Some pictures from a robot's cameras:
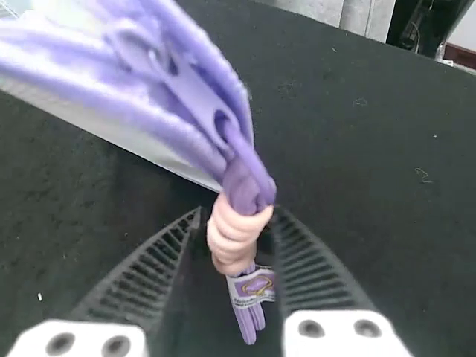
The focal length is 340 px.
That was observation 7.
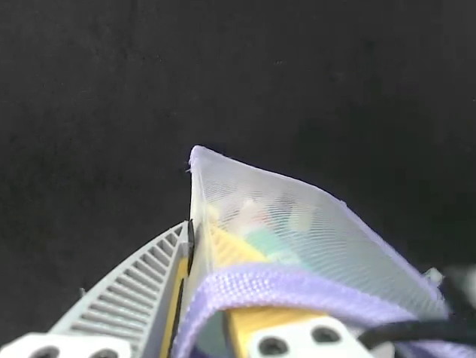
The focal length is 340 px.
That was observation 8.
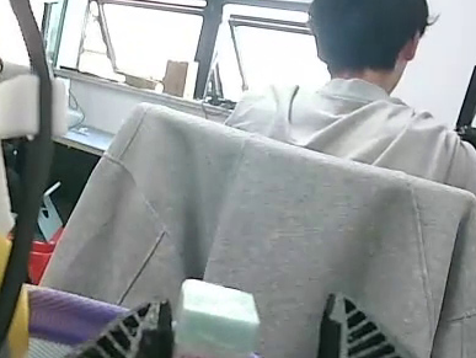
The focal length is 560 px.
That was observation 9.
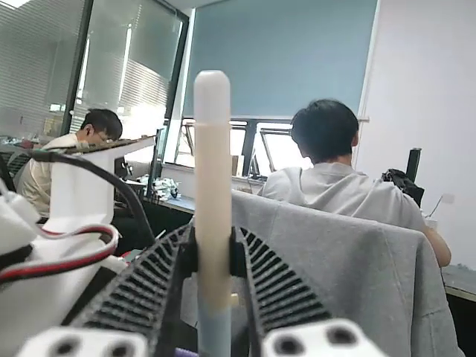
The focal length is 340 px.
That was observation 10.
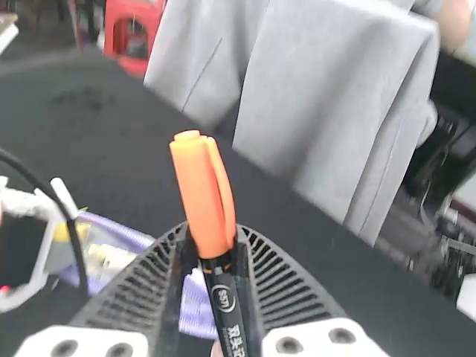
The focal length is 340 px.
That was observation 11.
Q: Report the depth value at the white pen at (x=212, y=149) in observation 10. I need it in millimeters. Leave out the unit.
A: 120
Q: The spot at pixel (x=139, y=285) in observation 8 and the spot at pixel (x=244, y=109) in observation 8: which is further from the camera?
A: spot at pixel (x=244, y=109) in observation 8
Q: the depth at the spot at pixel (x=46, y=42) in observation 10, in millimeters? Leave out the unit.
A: 2643
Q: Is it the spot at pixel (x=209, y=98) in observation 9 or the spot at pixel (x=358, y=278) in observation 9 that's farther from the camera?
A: spot at pixel (x=209, y=98) in observation 9
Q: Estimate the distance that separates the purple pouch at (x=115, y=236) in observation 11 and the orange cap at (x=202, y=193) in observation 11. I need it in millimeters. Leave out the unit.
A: 300
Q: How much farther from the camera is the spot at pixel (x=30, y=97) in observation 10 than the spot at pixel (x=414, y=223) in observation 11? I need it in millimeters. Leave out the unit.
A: 1435
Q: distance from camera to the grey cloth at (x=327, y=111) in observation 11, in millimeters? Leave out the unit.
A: 624
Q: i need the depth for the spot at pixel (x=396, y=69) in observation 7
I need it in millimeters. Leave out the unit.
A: 351
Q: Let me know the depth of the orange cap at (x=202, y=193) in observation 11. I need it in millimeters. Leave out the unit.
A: 123
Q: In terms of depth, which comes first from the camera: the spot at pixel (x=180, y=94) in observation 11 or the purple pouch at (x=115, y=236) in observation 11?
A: purple pouch at (x=115, y=236) in observation 11
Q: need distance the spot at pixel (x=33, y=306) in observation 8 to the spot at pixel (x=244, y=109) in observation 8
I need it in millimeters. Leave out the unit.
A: 227
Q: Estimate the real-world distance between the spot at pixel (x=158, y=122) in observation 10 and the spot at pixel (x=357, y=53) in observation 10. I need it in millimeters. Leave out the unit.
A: 1919
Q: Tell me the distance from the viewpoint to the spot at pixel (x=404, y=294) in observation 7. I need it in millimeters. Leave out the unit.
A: 219
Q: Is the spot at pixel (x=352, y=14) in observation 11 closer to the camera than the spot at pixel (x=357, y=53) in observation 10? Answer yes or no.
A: yes
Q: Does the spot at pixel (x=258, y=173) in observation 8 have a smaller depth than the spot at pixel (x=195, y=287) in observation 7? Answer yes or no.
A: no
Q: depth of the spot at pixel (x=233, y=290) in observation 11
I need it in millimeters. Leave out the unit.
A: 133
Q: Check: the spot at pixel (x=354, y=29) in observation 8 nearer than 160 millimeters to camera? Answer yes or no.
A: no
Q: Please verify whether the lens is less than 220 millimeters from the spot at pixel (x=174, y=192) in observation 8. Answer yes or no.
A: no
